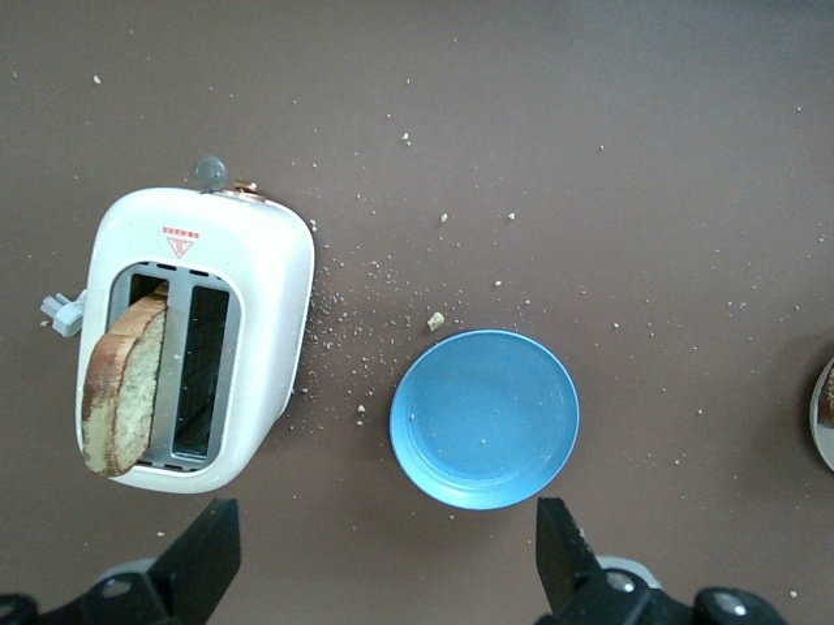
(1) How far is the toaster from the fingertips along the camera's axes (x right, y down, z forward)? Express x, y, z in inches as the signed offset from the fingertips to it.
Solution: -4.6, -4.2, 6.8
